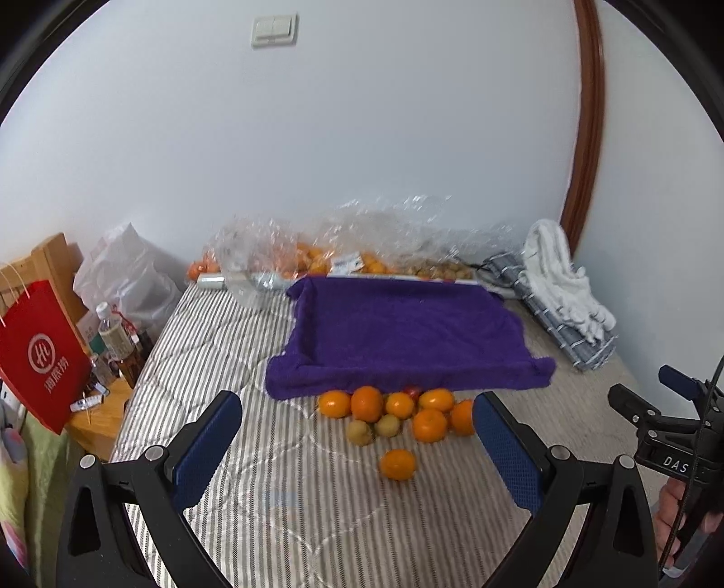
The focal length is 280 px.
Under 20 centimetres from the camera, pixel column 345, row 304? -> no
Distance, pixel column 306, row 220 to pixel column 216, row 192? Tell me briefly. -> Roughly 21.2 centimetres.
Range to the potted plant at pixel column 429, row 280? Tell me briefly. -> I'd need a view that shows the potted plant, and this one doesn't.
